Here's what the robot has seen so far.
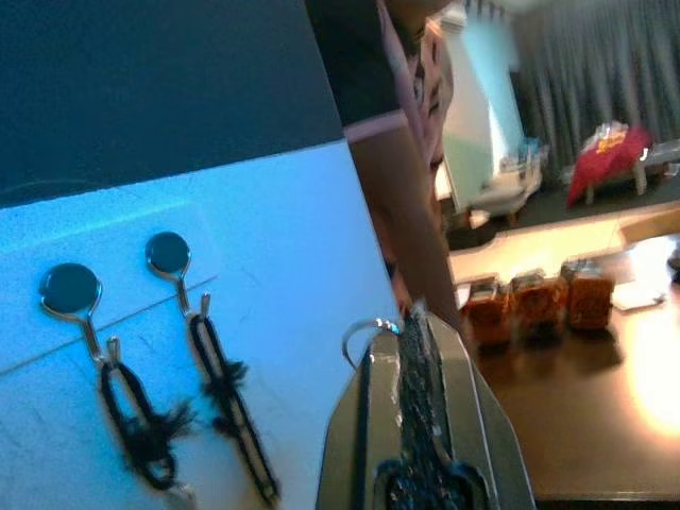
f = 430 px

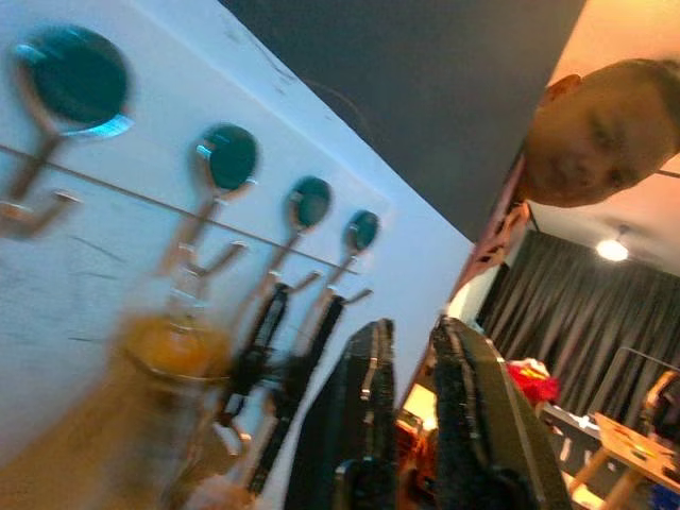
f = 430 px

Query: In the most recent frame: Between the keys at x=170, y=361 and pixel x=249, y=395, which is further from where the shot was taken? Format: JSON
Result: {"value": "pixel x=249, y=395"}
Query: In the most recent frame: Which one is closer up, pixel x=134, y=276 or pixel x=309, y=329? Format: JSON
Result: {"value": "pixel x=134, y=276"}
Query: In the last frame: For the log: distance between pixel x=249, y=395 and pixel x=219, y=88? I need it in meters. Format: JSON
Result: {"value_m": 0.103}
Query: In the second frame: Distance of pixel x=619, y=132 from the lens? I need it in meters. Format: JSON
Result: {"value_m": 0.497}
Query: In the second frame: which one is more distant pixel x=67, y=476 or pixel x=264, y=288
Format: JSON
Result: {"value": "pixel x=264, y=288"}
